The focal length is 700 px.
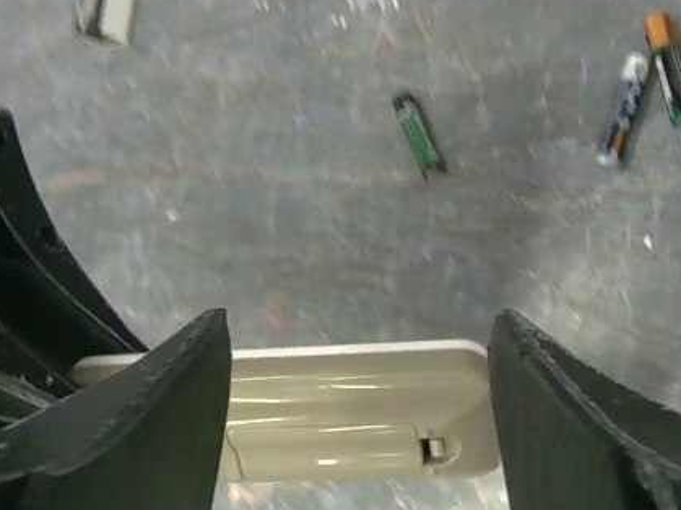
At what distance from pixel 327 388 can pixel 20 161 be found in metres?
0.12

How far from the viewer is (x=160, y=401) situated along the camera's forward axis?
96mm

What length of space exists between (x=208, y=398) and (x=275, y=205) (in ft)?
0.80

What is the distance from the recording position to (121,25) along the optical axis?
46.1 cm

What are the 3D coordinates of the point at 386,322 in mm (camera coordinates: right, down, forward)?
(21, 30, 314)

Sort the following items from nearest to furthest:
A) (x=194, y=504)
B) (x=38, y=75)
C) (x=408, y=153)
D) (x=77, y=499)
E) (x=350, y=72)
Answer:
(x=77, y=499), (x=194, y=504), (x=408, y=153), (x=350, y=72), (x=38, y=75)

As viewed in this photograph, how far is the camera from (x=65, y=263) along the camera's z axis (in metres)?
0.22

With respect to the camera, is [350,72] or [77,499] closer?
[77,499]

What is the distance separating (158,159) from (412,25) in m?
0.19

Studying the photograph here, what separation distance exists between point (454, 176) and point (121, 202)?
23.9 cm

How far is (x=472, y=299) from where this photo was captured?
0.947ft

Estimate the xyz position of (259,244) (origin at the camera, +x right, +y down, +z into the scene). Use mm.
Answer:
(-42, -6, 369)

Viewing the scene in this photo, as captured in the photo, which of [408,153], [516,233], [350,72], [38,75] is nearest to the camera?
[516,233]

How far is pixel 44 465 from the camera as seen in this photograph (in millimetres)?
70

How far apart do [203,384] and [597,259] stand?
0.599ft

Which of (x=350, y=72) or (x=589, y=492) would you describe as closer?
(x=589, y=492)

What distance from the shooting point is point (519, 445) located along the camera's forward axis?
0.12 m

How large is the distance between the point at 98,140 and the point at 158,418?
0.41m

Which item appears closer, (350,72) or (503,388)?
(503,388)

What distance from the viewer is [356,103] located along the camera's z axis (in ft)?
1.11

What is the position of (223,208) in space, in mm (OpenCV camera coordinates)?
(-64, -26, 389)

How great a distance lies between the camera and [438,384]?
18.6cm

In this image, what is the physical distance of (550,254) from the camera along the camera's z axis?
0.887 ft
